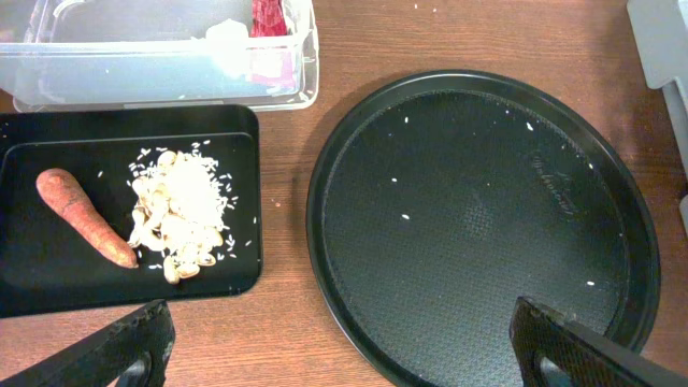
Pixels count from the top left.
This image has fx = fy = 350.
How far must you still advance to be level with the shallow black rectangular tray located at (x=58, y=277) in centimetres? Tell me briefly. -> 17.9 centimeters from the fingertips.
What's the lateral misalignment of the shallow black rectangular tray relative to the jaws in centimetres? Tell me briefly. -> It comes to 26.2 centimeters left.
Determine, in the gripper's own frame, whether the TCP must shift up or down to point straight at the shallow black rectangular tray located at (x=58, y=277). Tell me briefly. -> Move down.
